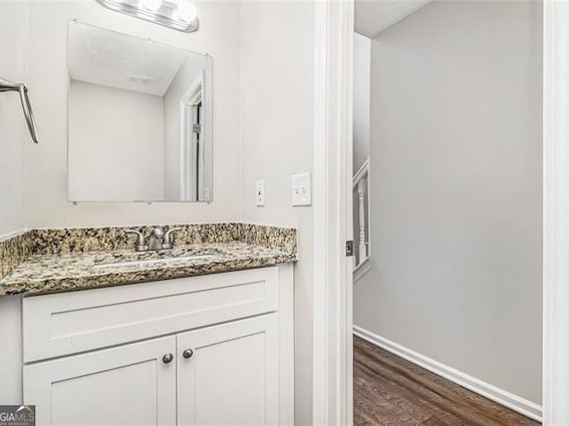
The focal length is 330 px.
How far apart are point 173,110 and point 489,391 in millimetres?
2235

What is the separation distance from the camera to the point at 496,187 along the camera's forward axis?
174 cm

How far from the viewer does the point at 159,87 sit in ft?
5.16

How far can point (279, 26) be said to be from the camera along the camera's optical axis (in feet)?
4.62

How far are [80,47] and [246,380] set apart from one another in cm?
152

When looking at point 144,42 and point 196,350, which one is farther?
point 144,42

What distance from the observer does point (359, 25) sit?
2359 mm

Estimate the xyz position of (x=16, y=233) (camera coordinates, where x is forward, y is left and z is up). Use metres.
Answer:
(1.09, 0.87, -0.07)

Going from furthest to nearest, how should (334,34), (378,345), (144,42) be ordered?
(378,345)
(144,42)
(334,34)

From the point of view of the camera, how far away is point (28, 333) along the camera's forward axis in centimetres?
85

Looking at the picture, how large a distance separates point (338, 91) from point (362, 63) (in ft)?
7.54

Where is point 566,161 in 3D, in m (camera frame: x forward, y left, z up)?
(0.67, -0.60, 0.11)

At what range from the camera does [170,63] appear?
1.59m

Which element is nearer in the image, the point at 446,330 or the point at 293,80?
the point at 293,80

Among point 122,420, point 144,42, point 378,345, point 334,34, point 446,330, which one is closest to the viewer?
point 122,420

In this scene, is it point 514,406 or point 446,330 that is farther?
point 446,330

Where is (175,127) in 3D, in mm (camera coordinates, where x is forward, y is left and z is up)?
(1608, 532, 417)

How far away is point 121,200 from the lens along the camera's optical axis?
58.5 inches

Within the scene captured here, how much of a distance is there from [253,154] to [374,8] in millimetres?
1447

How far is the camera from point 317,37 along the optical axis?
117cm

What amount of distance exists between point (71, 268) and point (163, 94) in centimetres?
93

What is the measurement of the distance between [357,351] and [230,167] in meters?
1.61

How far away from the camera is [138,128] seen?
153 centimetres
